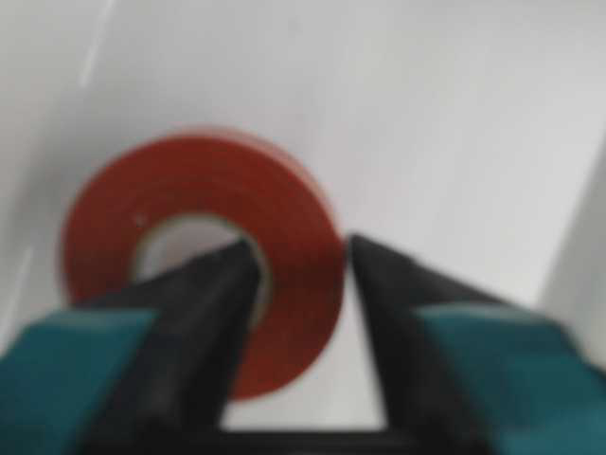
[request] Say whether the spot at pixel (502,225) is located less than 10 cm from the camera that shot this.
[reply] No
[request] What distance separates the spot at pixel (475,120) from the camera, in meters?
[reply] Around 0.195 m
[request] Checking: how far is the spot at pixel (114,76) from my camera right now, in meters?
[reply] Around 0.196 m
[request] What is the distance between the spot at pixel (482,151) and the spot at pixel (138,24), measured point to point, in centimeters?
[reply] Around 11.9 cm
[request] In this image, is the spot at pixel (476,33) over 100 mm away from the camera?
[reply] Yes
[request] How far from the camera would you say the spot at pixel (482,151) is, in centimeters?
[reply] Around 19.6 cm
